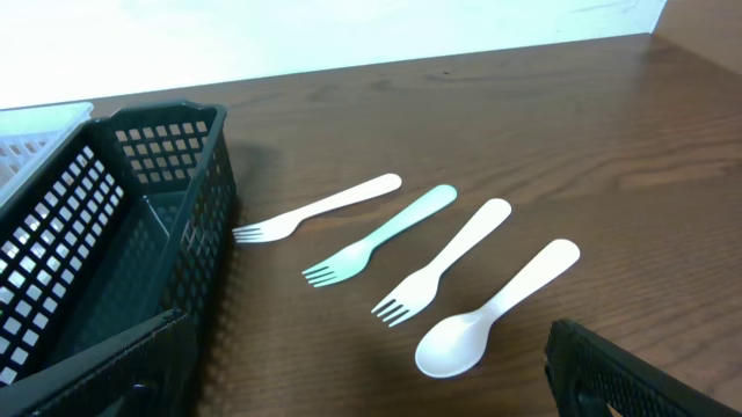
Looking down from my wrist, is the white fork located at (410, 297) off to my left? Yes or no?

No.

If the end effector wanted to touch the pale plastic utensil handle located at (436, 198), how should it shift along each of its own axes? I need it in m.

Measured from the fingertips in the tool frame, the pale plastic utensil handle located at (436, 198) lies 0.061 meters right, 0.065 meters down and 0.245 meters forward.

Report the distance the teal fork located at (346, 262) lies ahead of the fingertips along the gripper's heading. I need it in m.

The approach-axis offset between the TCP and the teal fork located at (346, 262) is 0.179 meters.

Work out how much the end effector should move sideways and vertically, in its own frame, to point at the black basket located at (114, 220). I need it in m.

The in-plane displacement from the gripper axis to the black basket located at (114, 220) amounts to 0.228 meters left and 0.079 meters down.

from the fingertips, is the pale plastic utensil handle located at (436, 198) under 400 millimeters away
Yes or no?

Yes.

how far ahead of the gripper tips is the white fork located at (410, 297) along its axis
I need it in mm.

In the gripper's forward direction, the gap from the tips to the white fork located at (410, 297) measures 146 millimeters.

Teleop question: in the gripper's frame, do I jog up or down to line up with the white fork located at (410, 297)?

For pointing at the white fork located at (410, 297), the required vertical shift in the end effector's frame is down.

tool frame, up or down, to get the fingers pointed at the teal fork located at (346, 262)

In the tool frame, the vertical direction toward the teal fork located at (346, 262) is down.

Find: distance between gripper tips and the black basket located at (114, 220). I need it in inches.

Measured from the fingertips, the black basket located at (114, 220) is 13.0 inches away.

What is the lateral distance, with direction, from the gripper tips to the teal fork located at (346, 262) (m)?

The left/right gap between the gripper fingers and the teal fork located at (346, 262) measures 0.018 meters left.

